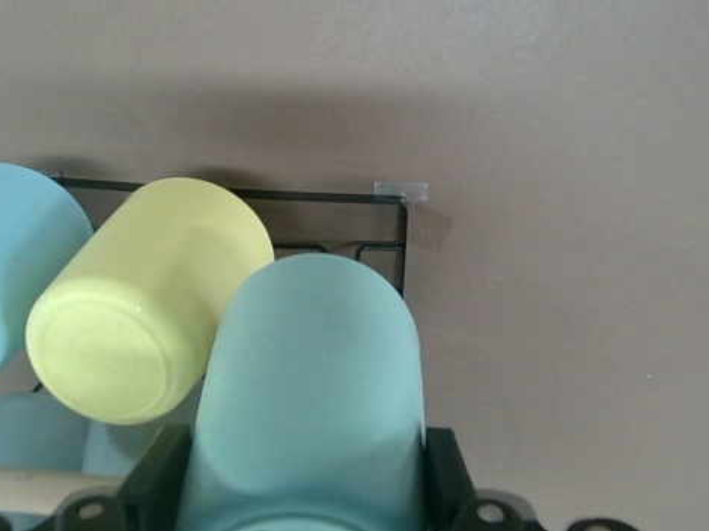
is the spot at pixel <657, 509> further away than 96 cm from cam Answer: no
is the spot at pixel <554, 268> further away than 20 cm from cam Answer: yes
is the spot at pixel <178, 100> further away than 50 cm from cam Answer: no
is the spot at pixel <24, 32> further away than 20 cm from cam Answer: yes
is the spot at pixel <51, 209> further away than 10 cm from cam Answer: yes
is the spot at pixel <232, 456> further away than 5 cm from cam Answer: yes
